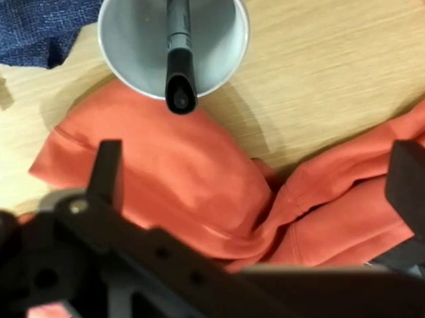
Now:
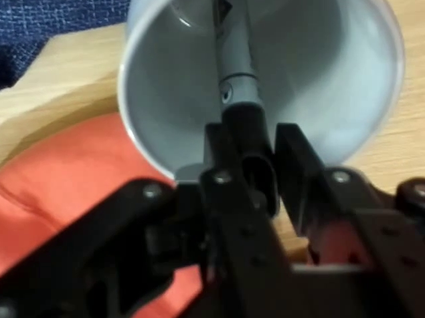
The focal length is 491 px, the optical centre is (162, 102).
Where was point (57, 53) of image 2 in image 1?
[87, 39]
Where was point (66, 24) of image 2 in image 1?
[87, 18]
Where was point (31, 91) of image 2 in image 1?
[74, 67]
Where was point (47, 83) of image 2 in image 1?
[84, 60]
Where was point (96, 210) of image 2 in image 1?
on the gripper
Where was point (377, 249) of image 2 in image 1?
on the gripper
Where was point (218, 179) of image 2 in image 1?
on the gripper
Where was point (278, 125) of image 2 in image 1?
[192, 56]
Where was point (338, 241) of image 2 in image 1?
on the gripper
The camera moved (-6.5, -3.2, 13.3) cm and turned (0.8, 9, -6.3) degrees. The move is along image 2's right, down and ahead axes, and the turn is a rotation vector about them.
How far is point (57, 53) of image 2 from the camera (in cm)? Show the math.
Match in image 1: (87, 39)
Lens distortion: small
Corrected for the turn = (87, 39) rotated by (-0.8, -9, 6.3) degrees = (13, 31)
Shift in x = 13 - 57 = -44 px
Pixels from centre = 13 - 162 = -149 px
Depth = (focal length * move right - pixels from centre * move ahead) / shift = (491 * (-6.5) - (-149) * 13.3) / (-44) = (-3191.5 - (-1981.7)) / (-44) = -1209.8 / (-44) = 27.5 cm
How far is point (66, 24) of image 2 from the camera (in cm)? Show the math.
Match in image 1: (87, 18)
Lens distortion: small
Corrected for the turn = (87, 18) rotated by (-0.8, -9, 6.3) degrees = (16, 10)
Shift in x = 16 - 66 = -50 px
Pixels from centre = 16 - 162 = -146 px
Depth = (focal length * move right - pixels from centre * move ahead) / shift = (491 * (-6.5) - (-146) * 13.3) / (-50) = (-3191.5 - (-1941.8)) / (-50) = -1249.7 / (-50) = 25.0 cm
